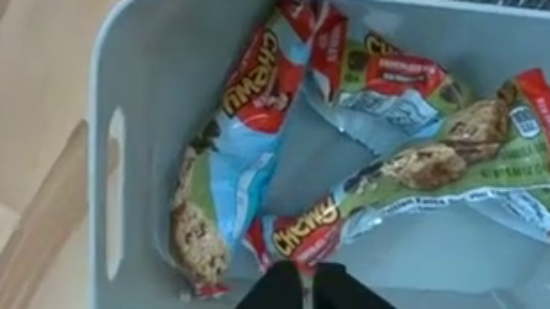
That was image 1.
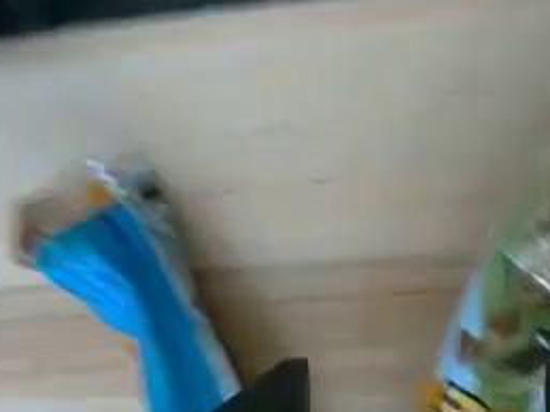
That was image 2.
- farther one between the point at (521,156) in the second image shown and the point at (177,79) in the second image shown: the point at (177,79) in the second image shown
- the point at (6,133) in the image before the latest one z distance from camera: 22.8cm
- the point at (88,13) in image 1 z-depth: 21.4cm
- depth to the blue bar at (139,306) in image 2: 15.6cm
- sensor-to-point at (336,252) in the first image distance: 25.5cm
